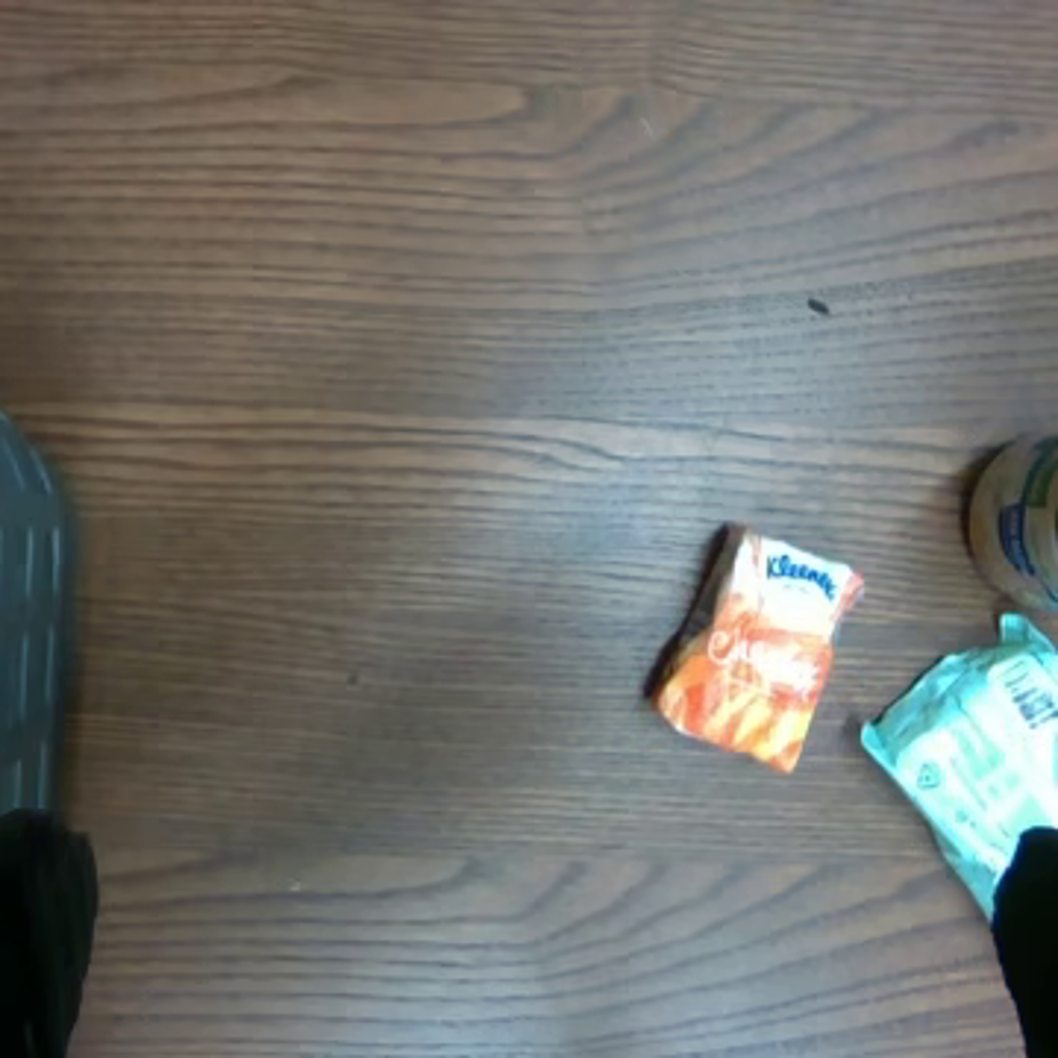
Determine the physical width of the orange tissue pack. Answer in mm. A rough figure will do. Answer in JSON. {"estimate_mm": 51}
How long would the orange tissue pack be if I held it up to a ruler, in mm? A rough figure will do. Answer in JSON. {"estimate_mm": 72}
